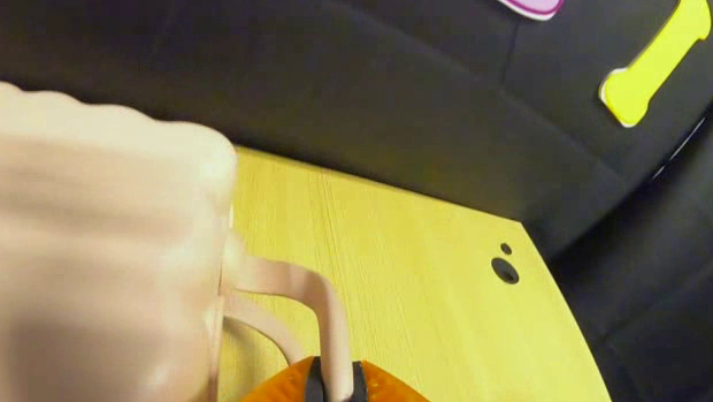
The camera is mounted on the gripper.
- direct distance the spot at (190, 42)–the spot at (75, 327) (inches): 11.1
- the spot at (569, 243) observed depth (inches): 28.7
- the spot at (190, 42)/the spot at (375, 188) closer to camera: spot at (190, 42)
- the spot at (508, 167) z-depth (inches): 19.6
- range the spot at (569, 243) to the spot at (278, 384) (inches): 31.6
- the spot at (375, 188) → the spot at (508, 167) length (inches): 7.8
